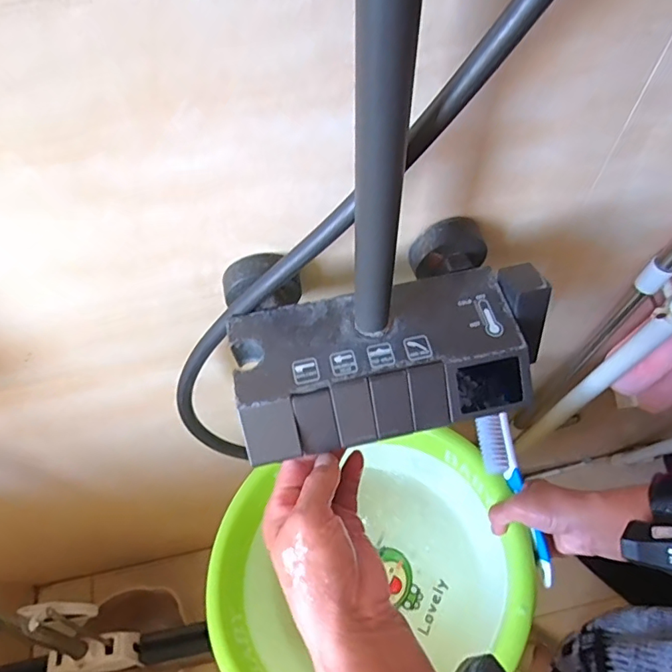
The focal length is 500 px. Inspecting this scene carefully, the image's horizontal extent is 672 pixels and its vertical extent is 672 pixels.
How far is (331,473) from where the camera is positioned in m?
0.334

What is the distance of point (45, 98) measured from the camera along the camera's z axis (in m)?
0.242

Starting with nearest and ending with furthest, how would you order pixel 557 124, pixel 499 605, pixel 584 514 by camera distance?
pixel 557 124, pixel 584 514, pixel 499 605

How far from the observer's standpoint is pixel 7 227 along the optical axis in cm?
30.4

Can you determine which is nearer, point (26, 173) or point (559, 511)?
point (26, 173)

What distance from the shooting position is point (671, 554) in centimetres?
37.6

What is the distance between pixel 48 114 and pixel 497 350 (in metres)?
0.295

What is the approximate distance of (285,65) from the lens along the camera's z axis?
25.9 centimetres

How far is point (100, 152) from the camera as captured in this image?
0.275m

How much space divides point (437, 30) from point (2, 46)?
0.671 feet

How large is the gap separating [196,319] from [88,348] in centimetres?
9.6

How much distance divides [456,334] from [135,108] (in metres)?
0.238

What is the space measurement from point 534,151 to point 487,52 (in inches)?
5.81

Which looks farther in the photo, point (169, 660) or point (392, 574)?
point (169, 660)

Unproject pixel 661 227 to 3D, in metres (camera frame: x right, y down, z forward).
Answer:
(0.302, -0.101, 0.465)

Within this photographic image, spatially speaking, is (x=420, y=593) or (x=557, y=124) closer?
(x=557, y=124)

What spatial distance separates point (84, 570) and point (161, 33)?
121.4 cm

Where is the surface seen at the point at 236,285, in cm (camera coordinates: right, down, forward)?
(-7.4, -3.7, 37.2)

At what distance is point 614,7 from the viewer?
0.279 m

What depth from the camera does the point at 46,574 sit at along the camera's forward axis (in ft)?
3.592

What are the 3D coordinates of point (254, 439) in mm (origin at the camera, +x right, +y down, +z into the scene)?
(-53, 68, 327)

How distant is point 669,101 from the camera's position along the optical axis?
1.106 ft

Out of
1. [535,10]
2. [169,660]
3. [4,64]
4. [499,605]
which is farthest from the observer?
[169,660]
